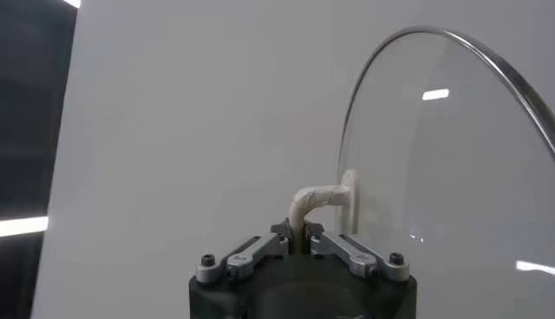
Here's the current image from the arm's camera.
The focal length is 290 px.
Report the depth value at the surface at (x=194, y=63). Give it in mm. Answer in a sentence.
The camera is separated from the surface at (x=194, y=63) by 702mm.
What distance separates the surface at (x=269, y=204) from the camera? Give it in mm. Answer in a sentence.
From the viewpoint of this photo, the surface at (x=269, y=204) is 617mm away.
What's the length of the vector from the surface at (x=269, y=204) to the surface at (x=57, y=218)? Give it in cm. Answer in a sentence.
As the crow flies, the surface at (x=269, y=204) to the surface at (x=57, y=218) is 68.2cm.
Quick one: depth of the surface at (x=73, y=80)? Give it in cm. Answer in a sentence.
Along the camera's viewing axis, the surface at (x=73, y=80) is 85.7cm out.
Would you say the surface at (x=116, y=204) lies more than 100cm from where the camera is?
no
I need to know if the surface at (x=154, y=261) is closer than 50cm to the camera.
no
